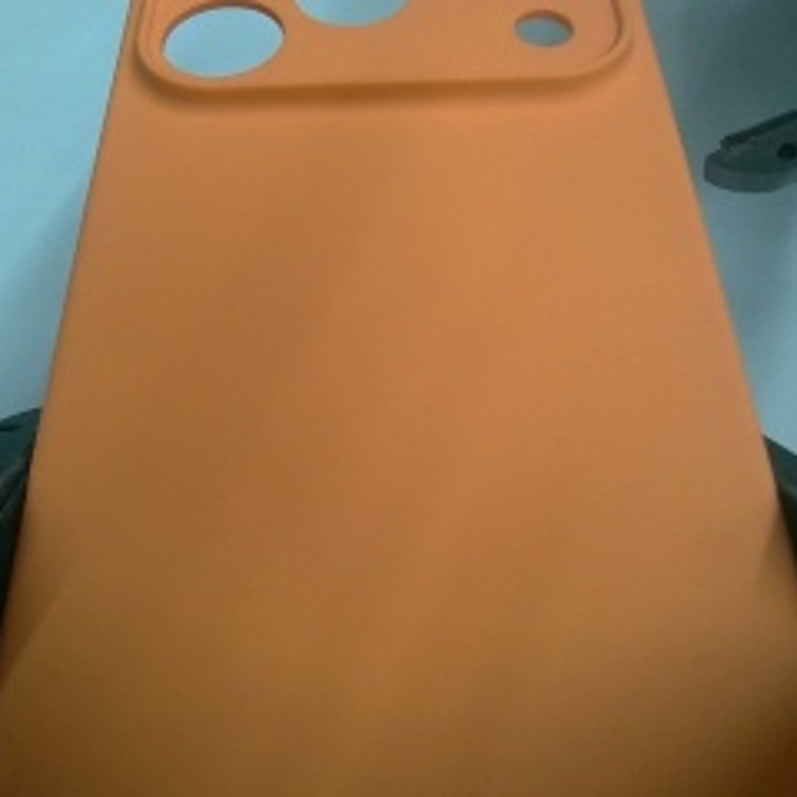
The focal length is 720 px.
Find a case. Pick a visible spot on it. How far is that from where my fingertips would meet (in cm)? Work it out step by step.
Where the fingertips would meet: at (357, 446), depth ≈ 11.4 cm
Case: at (390, 380), depth ≈ 7.2 cm
Forward = object depth - fingertip depth = 7.2 - 11.4 = -4.2 cm
Right of the fingertips ≈ 0.0 cm
Down from the fingertips ≈ -0.9 cm
Total distance = √(forward² + right² + down²) = √((-4.2)² + 0.0² + (-0.9)²) = 4.3 cm
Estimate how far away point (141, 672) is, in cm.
6.2
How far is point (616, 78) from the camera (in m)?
0.084
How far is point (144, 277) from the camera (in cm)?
7.8
